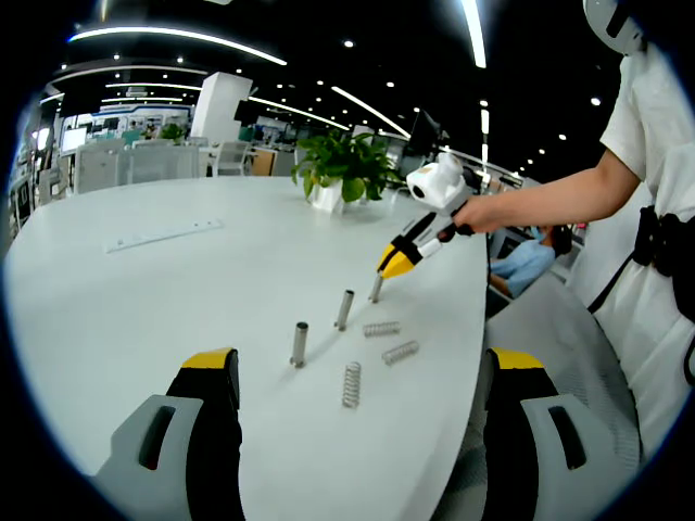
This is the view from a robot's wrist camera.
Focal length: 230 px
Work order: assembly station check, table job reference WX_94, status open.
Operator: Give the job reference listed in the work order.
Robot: The job reference is WX_94.
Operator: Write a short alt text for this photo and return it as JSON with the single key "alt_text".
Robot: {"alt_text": "Fisheye view of a white table in an office, with metal pins standing upright, loose coil springs, a potted plant and a person using a hand-held gripper"}
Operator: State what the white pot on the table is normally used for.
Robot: Holding a growing plant
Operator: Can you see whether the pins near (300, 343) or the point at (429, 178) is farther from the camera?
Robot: the point at (429, 178)
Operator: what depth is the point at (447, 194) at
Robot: roughly 298 mm
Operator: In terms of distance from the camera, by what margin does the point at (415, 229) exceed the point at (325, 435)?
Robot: roughly 209 mm
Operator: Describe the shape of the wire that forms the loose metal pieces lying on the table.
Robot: Coiled in a spiral
